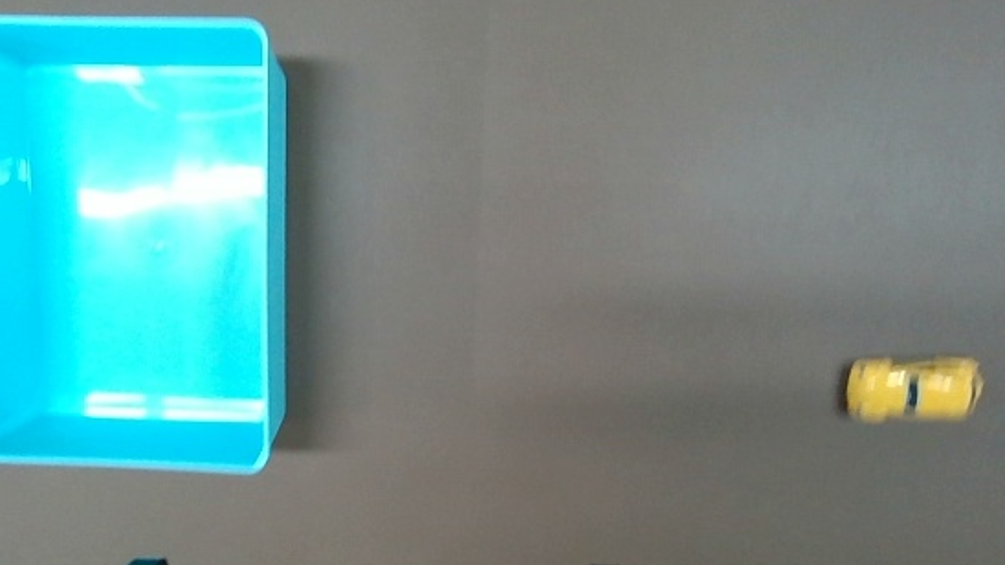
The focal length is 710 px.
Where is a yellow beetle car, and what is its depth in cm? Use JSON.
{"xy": [884, 387], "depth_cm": 57.8}
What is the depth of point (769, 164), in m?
0.585
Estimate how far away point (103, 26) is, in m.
0.486
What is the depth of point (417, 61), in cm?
58.1
